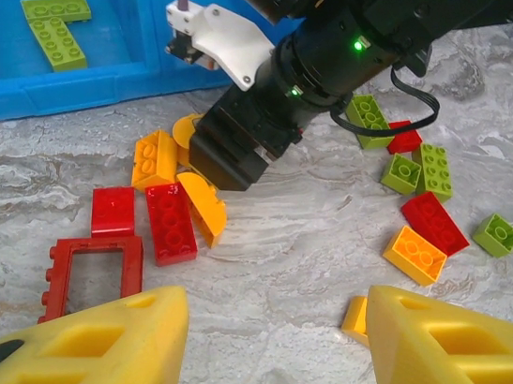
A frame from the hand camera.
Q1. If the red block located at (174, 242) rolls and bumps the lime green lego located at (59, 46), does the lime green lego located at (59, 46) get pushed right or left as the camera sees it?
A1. Left.

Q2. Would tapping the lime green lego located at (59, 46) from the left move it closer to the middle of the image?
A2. Yes.

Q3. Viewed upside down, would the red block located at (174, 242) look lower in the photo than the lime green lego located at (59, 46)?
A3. No.

